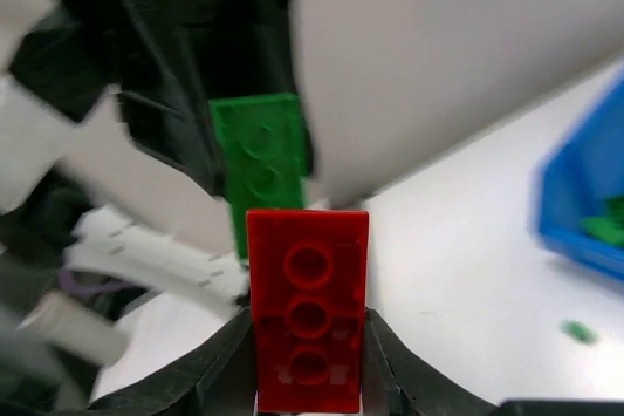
> Sorting by position in the frame with the highest in the image listed first, which of the red lego seen at x=308, y=256 or the green lego seen at x=259, y=128 comes first?
The green lego
> If objects in the photo were listed from top to bottom, which of the red lego seen at x=308, y=256 or the green lego seen at x=259, y=128 would come earlier?
The green lego
